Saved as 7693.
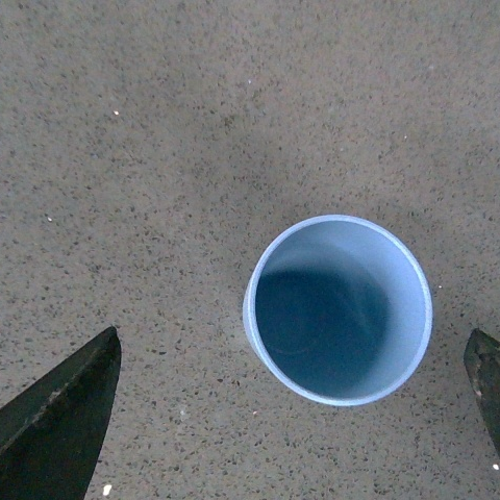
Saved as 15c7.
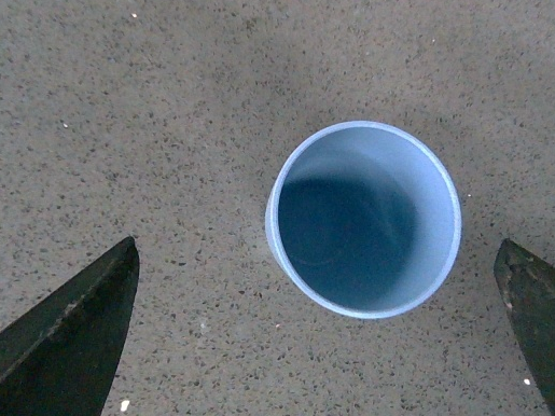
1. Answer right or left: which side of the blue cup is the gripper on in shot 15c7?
Left
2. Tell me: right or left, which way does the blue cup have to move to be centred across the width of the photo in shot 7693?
Left
